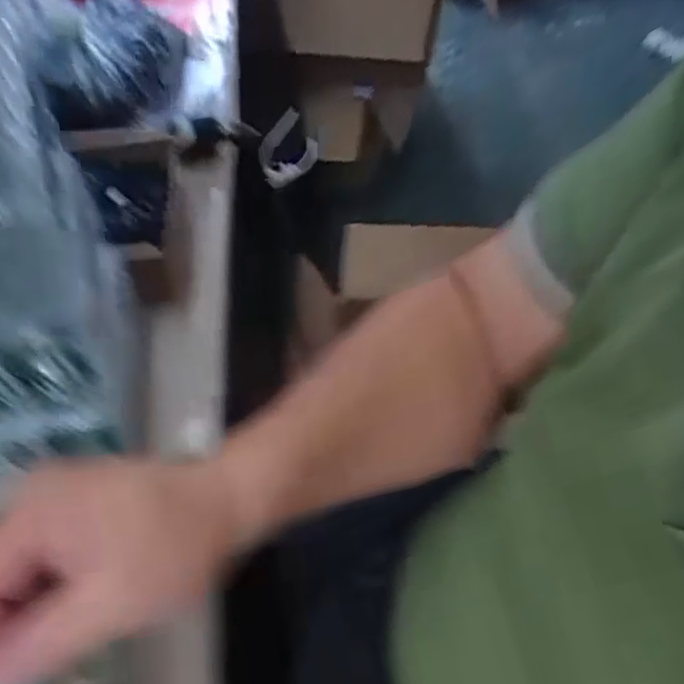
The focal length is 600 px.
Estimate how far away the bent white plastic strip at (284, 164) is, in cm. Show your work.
Opposite edges: (273, 125), (305, 176)
True span ~ 6.2 cm
Span in the image = sqrt((305 - 273)**2 + (176 - 125)**2) = 60 px
Depth = focal length * true span / span in the image = 600 * 6.2 / 60 = 62.0 cm
